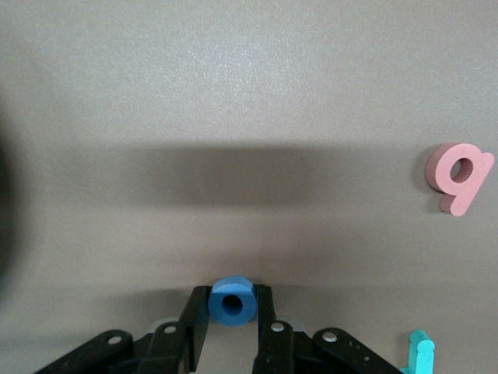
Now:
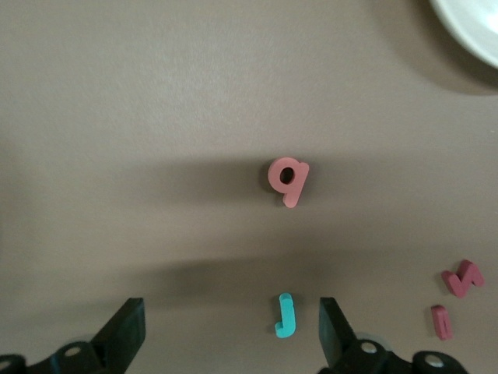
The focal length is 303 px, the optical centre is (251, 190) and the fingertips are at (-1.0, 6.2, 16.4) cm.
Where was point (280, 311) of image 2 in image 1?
[409, 352]
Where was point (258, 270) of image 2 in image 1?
[389, 298]
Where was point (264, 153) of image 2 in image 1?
[427, 135]
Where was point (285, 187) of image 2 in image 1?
[456, 186]
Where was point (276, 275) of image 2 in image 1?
[412, 306]
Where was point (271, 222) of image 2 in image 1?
[421, 234]
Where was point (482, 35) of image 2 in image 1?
out of view
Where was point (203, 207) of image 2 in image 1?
[329, 207]
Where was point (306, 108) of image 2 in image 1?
out of view
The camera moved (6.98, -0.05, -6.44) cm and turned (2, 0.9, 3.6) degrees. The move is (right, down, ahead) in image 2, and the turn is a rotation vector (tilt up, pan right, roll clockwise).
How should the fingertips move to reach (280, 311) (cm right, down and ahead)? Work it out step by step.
Same point in image 1: (409, 352)
Lens distortion: small
Corrected for the turn = (409, 352) rotated by (-2, -0.9, -3.6) degrees = (416, 354)
Disparity in x = 416 - 280 = 136 px
Pixels from centre = 416 - 251 = 165 px
Depth = (focal length * move right - pixels from centre * move ahead) / disparity = (303 * 6.98 - 165 * (-6.44)) / 136 = (2114.94 - (-1062.6)) / 136 = 3177.54 / 136 = 23.4 cm
Right of the camera = (x - centre x) * depth / focal length = (280 - 251) * 23.4 / 303 = 2.2 cm
Down from the camera = (y - centre y) * depth / focal length = (311 - 190) * 23.4 / 303 = 9.3 cm
Offset = (right, down, depth) - fingertips = (2.2, 9.3, 23.4) - (-1.0, 6.2, 16.4) = (3.2, 3.1, 7.0) cm
Between the fingers? no
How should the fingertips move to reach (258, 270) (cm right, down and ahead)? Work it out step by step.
Same point in image 1: (389, 298)
Lens distortion: small
Corrected for the turn = (389, 298) rotated by (-2, -0.9, -3.6) degrees = (392, 300)
Disparity in x = 392 - 258 = 134 px
Pixels from centre = 392 - 251 = 141 px
Depth = (focal length * move right - pixels from centre * move ahead) / disparity = (303 * 6.98 - 141 * (-6.44)) / 134 = (2114.94 - (-908.04)) / 134 = 3022.98 / 134 = 22.6 cm
Right of the camera = (x - centre x) * depth / focal length = (258 - 251) * 22.6 / 303 = 0.5 cm
Down from the camera = (y - centre y) * depth / focal length = (270 - 190) * 22.6 / 303 = 6.0 cm
Offset = (right, down, depth) - fingertips = (0.5, 6.0, 22.6) - (-1.0, 6.2, 16.4) = (1.5, -0.2, 6.2) cm
Between the fingers? no
